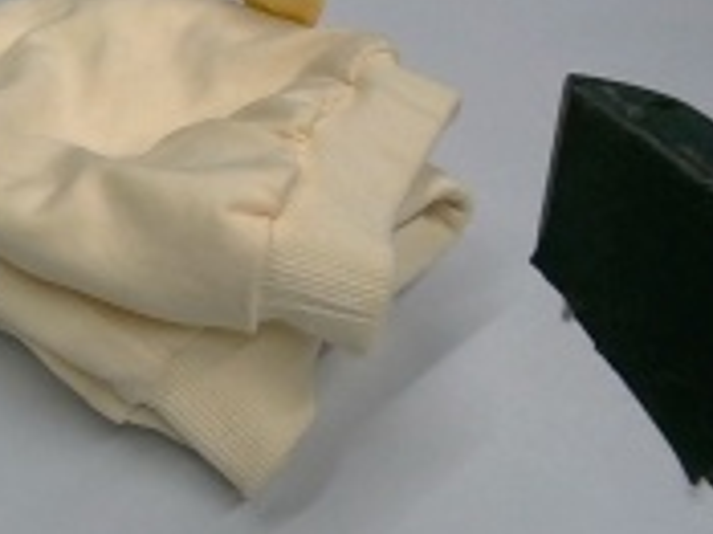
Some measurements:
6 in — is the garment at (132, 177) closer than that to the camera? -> no
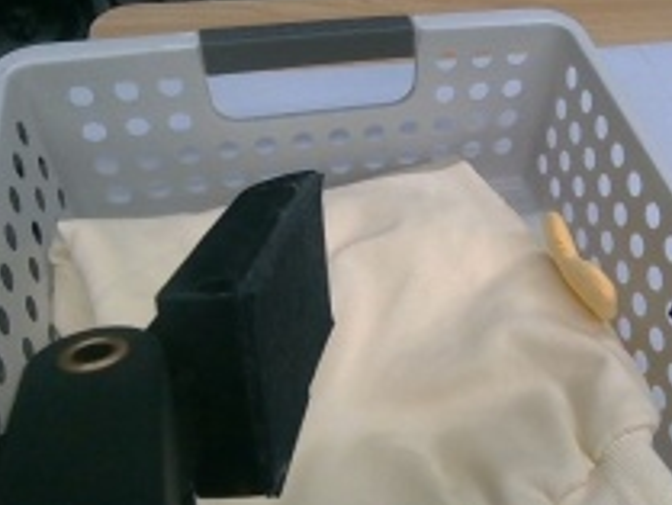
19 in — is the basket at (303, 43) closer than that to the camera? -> yes
